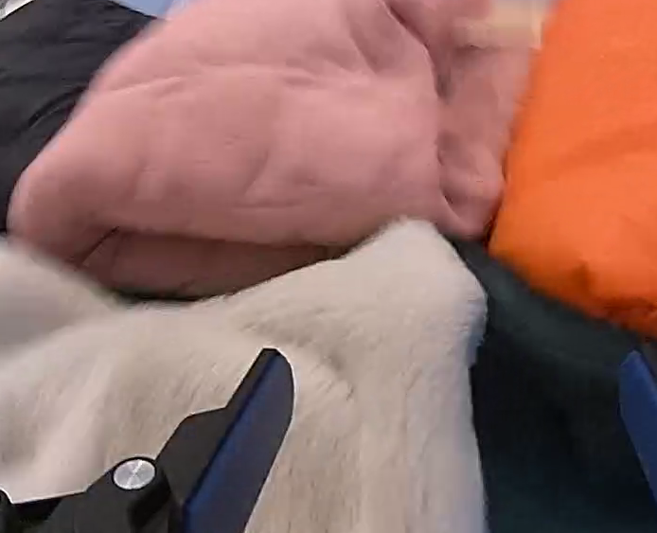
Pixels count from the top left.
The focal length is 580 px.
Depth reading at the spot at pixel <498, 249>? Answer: Close to 6.9 inches.
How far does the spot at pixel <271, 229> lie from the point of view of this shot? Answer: I'd estimate 7.8 inches.
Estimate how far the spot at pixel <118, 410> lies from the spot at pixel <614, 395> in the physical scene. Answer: roughly 5.6 inches
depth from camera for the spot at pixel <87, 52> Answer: Roughly 15.3 inches from the viewpoint.
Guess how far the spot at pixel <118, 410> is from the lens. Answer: Estimated at 6.7 inches.
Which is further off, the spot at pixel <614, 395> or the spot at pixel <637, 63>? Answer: Looks like the spot at pixel <637, 63>.
